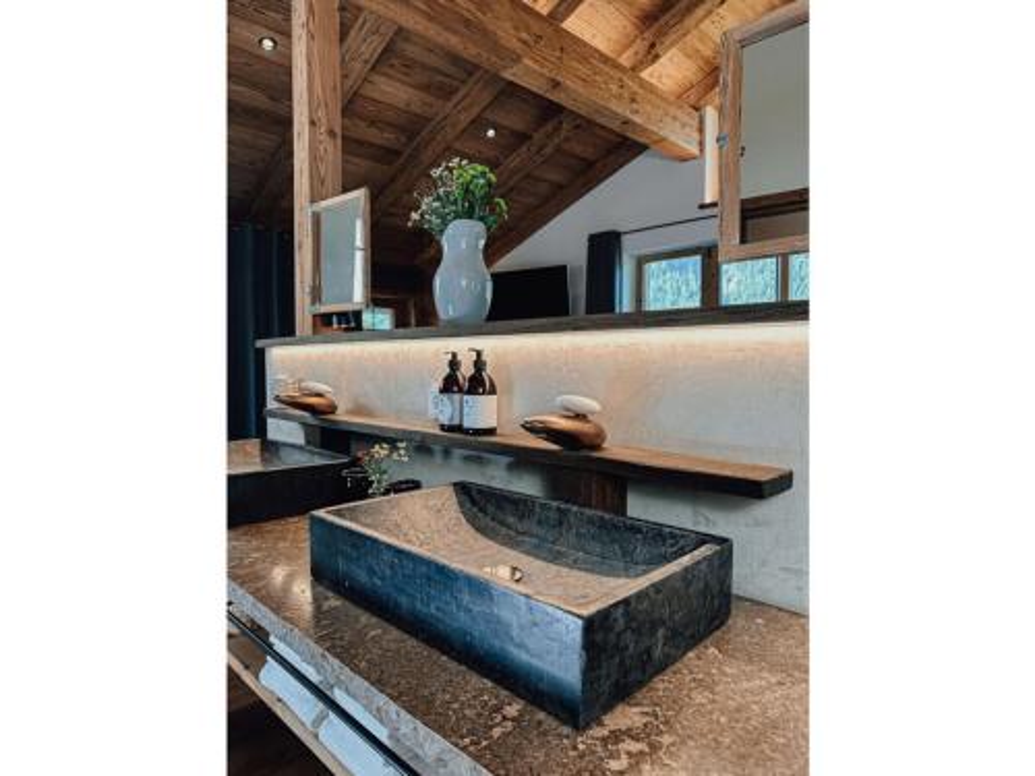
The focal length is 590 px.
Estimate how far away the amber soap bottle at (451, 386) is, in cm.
132.1
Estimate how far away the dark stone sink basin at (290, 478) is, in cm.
142.4
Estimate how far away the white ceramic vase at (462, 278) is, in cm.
135.4
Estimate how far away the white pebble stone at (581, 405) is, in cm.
105.8
